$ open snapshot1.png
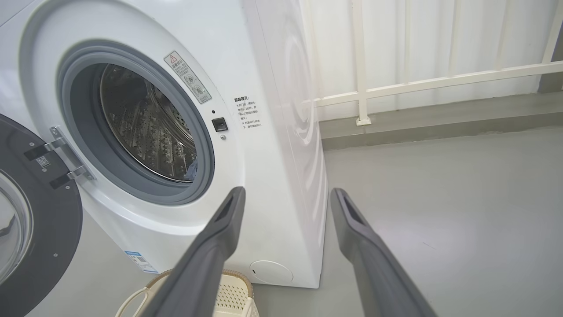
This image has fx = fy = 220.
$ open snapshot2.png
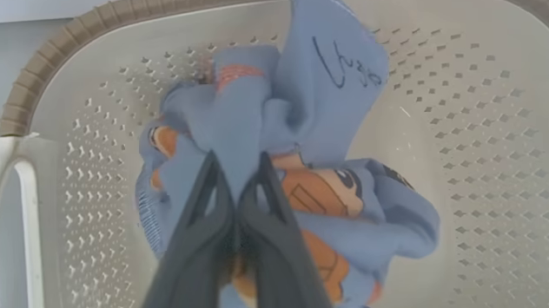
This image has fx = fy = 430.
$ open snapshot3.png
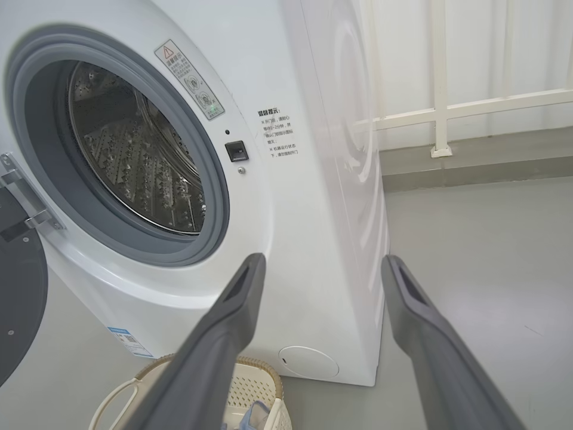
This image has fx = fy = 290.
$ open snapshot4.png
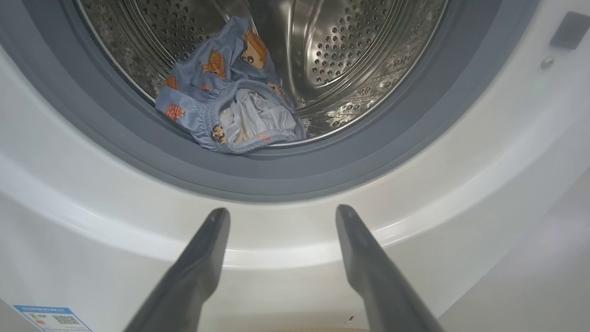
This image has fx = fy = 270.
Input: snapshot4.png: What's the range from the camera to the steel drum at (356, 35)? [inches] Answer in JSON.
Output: {"result_in": 19.0}
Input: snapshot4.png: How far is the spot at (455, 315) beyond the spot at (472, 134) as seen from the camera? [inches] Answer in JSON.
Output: {"result_in": 10.1}
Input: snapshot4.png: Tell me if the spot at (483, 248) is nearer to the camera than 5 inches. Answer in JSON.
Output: {"result": false}
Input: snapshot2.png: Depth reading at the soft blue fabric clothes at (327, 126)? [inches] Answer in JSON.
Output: {"result_in": 4.8}
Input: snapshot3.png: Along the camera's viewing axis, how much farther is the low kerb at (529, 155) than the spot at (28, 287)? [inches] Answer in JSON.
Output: {"result_in": 14.2}
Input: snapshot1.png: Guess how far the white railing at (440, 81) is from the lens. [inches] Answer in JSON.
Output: {"result_in": 36.4}
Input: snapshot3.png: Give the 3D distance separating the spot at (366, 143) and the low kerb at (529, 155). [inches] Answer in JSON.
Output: {"result_in": 28.0}
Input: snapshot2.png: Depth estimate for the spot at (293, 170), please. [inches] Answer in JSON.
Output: {"result_in": 4.7}
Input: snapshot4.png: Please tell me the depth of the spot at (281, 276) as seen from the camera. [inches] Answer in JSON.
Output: {"result_in": 11.1}
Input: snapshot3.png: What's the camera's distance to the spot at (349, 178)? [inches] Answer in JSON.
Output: {"result_in": 14.7}
